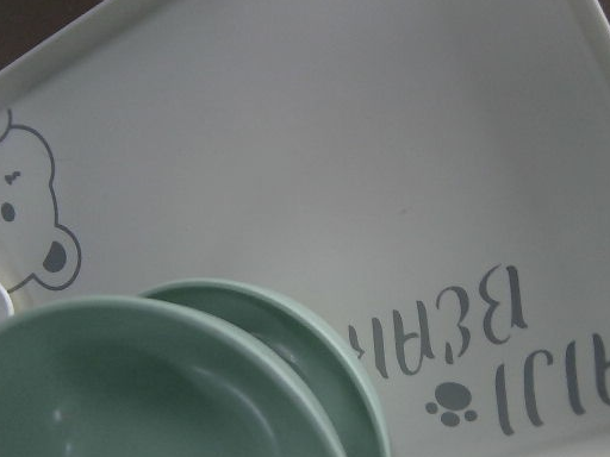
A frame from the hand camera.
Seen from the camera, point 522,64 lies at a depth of 21.7 cm.
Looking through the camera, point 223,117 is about 25.7 cm away.
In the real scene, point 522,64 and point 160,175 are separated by 16.8 cm, point to point.
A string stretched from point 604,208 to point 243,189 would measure 15.1 cm.
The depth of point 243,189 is 25.5 cm.
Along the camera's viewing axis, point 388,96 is 23.4 cm out.
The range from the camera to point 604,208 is 21.0 cm.
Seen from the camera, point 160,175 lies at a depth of 26.8 cm.
